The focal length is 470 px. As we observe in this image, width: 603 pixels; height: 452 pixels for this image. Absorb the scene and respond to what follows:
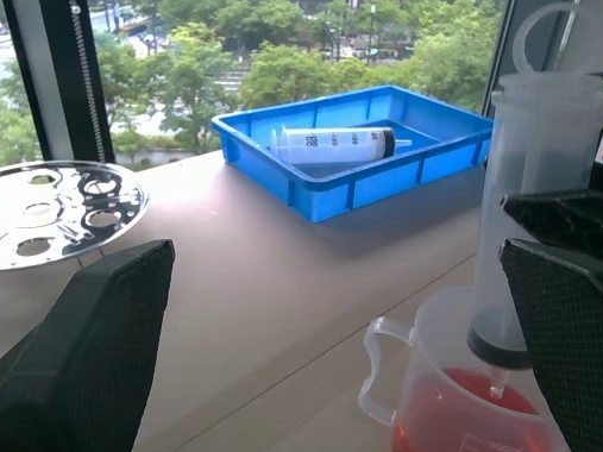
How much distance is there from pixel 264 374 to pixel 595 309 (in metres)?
0.290

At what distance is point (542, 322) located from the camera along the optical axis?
0.086 m

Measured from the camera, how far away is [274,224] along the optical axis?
512 mm

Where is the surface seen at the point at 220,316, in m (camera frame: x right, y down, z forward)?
(-0.065, 0.074, 0.385)

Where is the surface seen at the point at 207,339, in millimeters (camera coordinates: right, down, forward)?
(-71, 87, 363)

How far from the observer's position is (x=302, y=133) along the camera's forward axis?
24.18 inches

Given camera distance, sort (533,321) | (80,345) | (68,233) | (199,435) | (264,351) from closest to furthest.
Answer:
1. (80,345)
2. (533,321)
3. (199,435)
4. (264,351)
5. (68,233)

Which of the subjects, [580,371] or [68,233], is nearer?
[580,371]

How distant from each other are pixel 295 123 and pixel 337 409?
463 mm

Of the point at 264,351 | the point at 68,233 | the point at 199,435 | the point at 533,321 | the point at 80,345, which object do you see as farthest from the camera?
the point at 68,233

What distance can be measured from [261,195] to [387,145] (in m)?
0.185

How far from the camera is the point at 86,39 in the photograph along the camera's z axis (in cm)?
63.8

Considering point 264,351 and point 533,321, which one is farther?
point 264,351

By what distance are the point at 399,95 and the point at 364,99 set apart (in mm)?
56

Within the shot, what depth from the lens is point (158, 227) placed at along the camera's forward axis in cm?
49.7

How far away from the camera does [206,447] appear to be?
28.5 cm

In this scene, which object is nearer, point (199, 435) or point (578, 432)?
point (578, 432)

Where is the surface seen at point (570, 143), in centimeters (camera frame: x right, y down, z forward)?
(10.6, -3.3, 18.9)

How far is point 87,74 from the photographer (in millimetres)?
661

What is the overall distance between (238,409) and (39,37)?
1.923ft

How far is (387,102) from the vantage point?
0.773 m

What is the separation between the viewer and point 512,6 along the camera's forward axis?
124.0 centimetres
